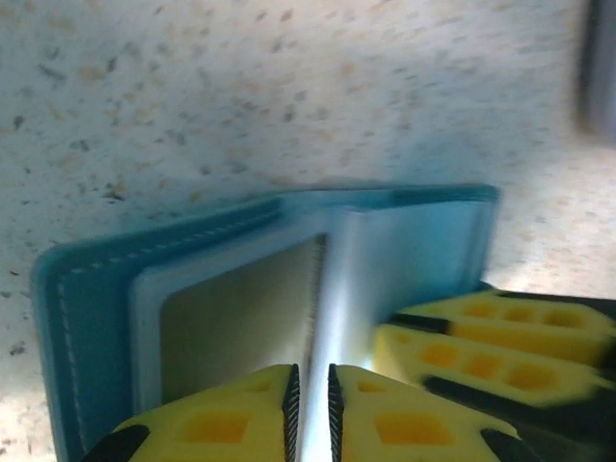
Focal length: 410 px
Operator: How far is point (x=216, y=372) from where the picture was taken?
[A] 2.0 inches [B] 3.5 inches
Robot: [B]
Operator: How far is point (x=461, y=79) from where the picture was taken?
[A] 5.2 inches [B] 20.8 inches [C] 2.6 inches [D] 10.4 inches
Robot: [A]
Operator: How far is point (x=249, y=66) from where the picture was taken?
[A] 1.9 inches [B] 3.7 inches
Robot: [B]
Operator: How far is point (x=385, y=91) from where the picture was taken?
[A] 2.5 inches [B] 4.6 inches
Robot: [B]
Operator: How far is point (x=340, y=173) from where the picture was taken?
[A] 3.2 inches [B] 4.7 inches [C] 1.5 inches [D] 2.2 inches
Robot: [B]
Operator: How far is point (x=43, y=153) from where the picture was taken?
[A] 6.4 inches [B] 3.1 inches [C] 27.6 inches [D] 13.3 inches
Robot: [B]
